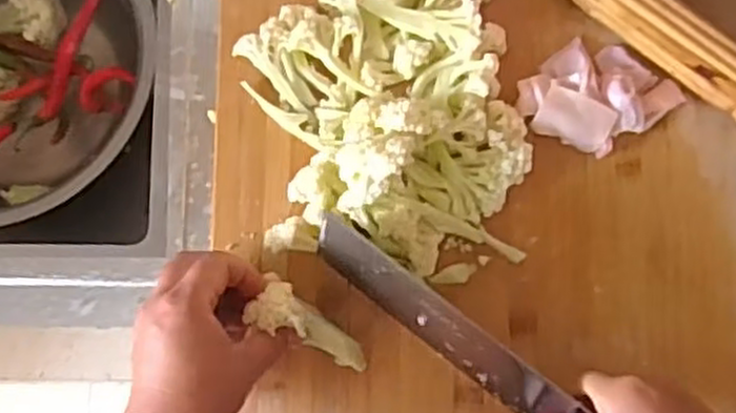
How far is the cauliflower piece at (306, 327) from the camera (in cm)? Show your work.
Edge pixels: (250, 301), (364, 371)
Actual size ≈ 8.6 cm
Apparent size = √((364 - 250)² + (371 - 301)²) = 134 px
Focal length ≈ 800 px
Distance = focal length × actual size / apparent size = 800 × 8.6 / 134 = 51.3 cm
